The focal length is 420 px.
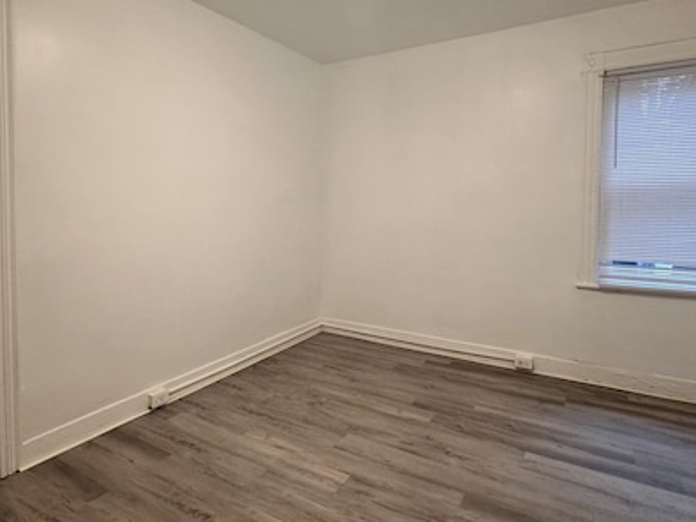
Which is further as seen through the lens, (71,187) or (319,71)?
(319,71)

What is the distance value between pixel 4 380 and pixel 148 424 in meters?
0.82

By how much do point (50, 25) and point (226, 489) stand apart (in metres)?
2.39

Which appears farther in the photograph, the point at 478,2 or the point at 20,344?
the point at 478,2

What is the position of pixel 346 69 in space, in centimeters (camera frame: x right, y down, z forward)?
(-4, -189, 387)

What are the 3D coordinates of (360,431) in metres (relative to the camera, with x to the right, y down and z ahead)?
(0.05, 0.93, 2.50)

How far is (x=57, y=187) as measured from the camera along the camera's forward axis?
1.98m

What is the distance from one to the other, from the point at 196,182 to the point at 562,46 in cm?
284

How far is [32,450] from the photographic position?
79.9 inches

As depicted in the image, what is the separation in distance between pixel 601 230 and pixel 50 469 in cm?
366

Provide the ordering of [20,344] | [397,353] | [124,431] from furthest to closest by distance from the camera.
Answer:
[397,353], [124,431], [20,344]

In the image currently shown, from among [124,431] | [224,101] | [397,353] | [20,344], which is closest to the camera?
[20,344]

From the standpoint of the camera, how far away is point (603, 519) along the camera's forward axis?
1.92 m

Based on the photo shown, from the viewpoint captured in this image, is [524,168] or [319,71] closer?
[524,168]

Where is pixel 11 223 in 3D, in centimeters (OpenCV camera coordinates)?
(-160, -19, 181)

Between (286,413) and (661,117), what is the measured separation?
3.16m

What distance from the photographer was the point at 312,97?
3888 millimetres

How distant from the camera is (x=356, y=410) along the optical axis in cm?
274

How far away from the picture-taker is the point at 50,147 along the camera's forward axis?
75.3 inches

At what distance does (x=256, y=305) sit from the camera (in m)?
3.48

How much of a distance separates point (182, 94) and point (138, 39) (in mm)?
418

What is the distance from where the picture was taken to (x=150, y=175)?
2.43 meters

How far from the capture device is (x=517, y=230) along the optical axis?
339 centimetres
